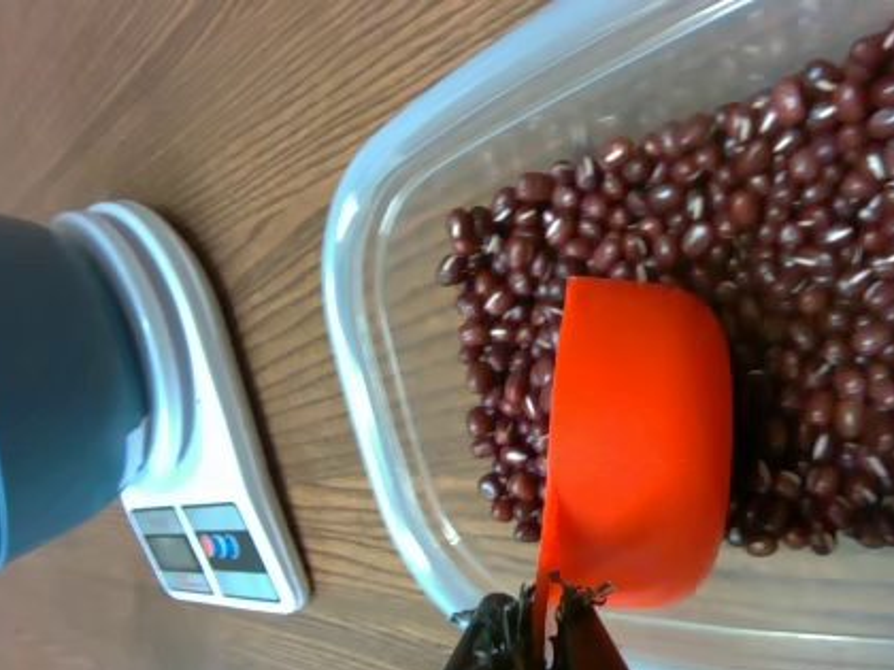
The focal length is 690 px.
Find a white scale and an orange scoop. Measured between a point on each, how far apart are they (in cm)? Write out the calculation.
White scale: pixel (203, 503), depth ~ 34.7 cm
Orange scoop: pixel (637, 469), depth ~ 11.1 cm
Difference in the image plane ~ 19.6 cm
Depth difference = 34.7 - 11.1 = 23.6 cm
Distance = sqrt(difference in the image plane**2 + depth difference**2) = sqrt(19.6**2 + 23.6**2) = 30.7 cm
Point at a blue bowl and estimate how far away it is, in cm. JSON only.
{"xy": [3, 330], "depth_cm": 25.7}
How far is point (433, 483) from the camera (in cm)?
16.3
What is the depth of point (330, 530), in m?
0.320
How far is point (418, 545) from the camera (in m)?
0.158
